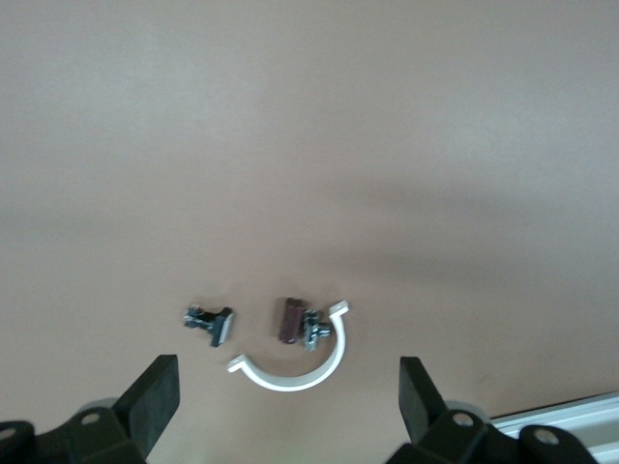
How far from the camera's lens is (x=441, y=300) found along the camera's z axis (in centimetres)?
56.4

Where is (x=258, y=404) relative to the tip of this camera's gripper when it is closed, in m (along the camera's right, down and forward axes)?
(-0.075, 0.206, 0.430)

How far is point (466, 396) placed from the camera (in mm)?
613

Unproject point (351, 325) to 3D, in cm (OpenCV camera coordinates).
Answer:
(5.9, 13.5, 56.7)

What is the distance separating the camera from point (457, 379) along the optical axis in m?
0.603

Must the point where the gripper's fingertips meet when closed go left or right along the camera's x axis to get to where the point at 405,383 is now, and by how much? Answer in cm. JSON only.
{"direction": "right", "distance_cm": 4.6}

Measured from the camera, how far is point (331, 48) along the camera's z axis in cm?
46.7

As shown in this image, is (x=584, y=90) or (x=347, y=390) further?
(x=347, y=390)

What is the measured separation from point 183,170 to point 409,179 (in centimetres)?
30.5

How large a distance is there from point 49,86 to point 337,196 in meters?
0.387

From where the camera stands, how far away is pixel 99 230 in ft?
1.673

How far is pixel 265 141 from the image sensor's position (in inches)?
19.35

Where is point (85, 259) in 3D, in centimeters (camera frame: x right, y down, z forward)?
(-31.7, 3.3, 51.9)

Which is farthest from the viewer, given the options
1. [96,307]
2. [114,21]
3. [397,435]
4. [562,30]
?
[397,435]

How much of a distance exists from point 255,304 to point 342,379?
0.187 m

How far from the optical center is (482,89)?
0.489 metres

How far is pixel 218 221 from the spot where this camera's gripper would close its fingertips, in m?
0.381

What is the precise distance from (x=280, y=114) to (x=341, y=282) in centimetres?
24.9

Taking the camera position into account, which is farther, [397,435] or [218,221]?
[397,435]

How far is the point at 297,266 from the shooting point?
21.19 inches

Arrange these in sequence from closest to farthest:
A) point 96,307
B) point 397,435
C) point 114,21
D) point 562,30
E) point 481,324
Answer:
point 114,21, point 562,30, point 96,307, point 481,324, point 397,435

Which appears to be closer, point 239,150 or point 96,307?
point 239,150

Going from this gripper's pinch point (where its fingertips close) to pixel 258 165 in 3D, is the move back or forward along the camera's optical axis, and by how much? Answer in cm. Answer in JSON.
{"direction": "forward", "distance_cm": 33.5}

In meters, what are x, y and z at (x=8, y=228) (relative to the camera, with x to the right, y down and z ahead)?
(-0.412, -0.010, 0.503)

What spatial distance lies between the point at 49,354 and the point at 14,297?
9.8 centimetres

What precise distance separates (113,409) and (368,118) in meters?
0.451

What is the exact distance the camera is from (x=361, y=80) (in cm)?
47.8
